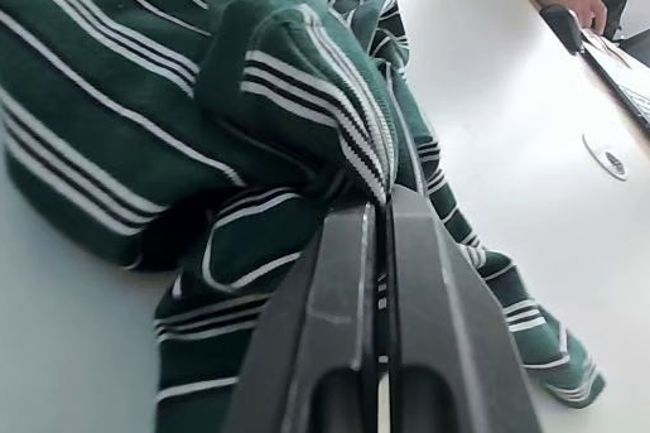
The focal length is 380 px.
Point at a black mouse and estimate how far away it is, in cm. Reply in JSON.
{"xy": [558, 17], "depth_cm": 68.3}
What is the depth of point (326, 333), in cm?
5.4
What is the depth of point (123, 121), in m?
0.09
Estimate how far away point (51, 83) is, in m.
0.09
